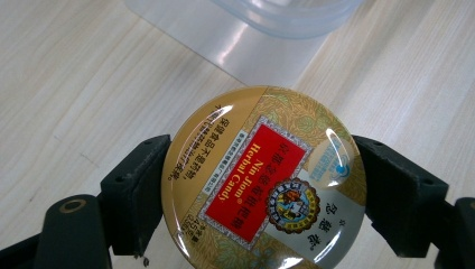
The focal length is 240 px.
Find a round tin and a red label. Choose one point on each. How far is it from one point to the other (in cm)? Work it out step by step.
Round tin: at (264, 182), depth ≈ 7.9 cm
Red label: at (271, 157), depth ≈ 8.0 cm
Offset across the image ≈ 0.8 cm
Depth offset = 8.0 - 7.9 = 0.1 cm
Straight-line distance = sqrt(offset across the image^2 + depth offset^2) = sqrt(0.8^2 + 0.1^2) = 0.8 cm
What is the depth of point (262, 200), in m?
0.078
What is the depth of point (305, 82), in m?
0.202
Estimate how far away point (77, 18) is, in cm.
20.9
